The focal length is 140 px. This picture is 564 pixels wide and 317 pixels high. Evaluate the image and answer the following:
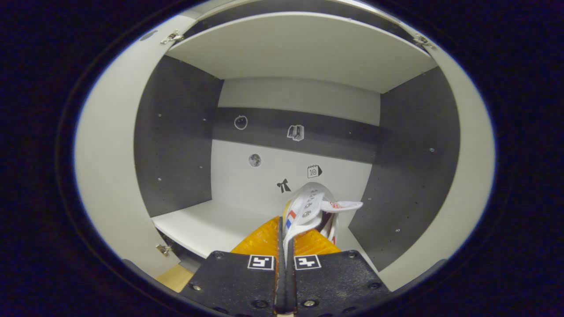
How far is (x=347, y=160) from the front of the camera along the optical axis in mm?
345

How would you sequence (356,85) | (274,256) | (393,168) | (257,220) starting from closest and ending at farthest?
(274,256)
(393,168)
(356,85)
(257,220)

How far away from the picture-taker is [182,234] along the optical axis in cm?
20.1

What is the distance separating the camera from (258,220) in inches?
14.81

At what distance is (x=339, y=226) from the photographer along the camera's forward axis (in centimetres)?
38.3

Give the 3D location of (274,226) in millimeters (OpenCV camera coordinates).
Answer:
(-8, 70, 123)

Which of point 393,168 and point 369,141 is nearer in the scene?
point 393,168

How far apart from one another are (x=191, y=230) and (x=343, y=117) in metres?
0.483

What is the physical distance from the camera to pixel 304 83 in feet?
1.083

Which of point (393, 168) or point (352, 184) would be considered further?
point (352, 184)

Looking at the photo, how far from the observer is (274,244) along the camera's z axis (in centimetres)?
8.9

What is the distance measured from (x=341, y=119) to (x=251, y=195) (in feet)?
1.182

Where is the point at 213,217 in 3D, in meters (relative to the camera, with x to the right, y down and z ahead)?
(-0.192, 0.174, 0.329)

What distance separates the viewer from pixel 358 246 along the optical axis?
0.257 m

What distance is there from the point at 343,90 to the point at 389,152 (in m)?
0.219

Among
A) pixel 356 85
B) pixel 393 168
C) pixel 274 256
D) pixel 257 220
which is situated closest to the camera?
pixel 274 256

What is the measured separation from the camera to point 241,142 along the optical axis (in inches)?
15.48

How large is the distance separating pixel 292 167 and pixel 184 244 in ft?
1.102

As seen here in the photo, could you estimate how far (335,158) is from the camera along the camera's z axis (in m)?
0.351

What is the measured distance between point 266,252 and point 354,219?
38.5 centimetres

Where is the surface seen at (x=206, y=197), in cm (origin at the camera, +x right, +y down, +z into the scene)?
(-26.4, 13.8, 42.6)

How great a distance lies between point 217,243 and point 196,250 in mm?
54
